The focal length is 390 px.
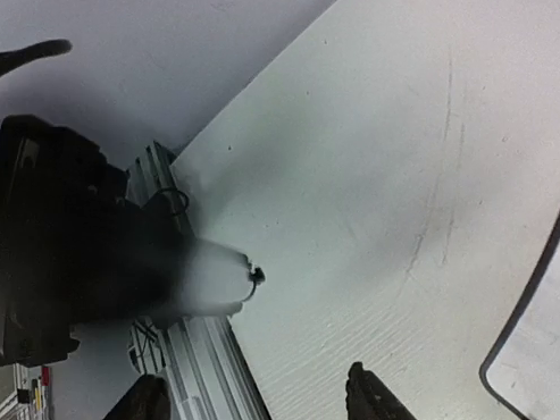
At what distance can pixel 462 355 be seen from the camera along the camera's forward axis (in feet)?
0.886

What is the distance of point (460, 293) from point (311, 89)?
309 millimetres

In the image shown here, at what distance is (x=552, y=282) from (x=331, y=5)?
1.654ft

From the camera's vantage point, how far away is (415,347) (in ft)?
0.968

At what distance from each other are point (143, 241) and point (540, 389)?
0.231m

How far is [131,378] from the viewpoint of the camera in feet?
1.537

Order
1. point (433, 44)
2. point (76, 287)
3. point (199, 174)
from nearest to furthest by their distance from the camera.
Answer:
point (76, 287)
point (433, 44)
point (199, 174)

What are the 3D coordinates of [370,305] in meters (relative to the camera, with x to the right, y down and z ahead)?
(0.080, 0.084, 0.332)

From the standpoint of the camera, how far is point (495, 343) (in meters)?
0.207

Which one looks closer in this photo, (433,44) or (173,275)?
(173,275)

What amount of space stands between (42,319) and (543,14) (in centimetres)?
48.6

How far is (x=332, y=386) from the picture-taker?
0.323 metres

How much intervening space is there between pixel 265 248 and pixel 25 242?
1.050 ft

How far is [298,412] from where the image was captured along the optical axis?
330 millimetres

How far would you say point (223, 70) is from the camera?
55.1cm

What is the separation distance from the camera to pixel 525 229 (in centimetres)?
27.4

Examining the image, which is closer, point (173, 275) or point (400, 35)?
point (173, 275)

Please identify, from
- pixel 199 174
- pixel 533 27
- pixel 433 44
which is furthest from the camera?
pixel 199 174

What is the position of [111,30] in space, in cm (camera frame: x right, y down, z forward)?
(-21.7, -23.5, 44.1)

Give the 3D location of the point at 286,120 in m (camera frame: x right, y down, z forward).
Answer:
(0.009, -0.112, 0.482)

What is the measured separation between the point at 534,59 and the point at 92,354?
0.698m

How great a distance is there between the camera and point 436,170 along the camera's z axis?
34.2 cm

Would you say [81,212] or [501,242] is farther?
[501,242]
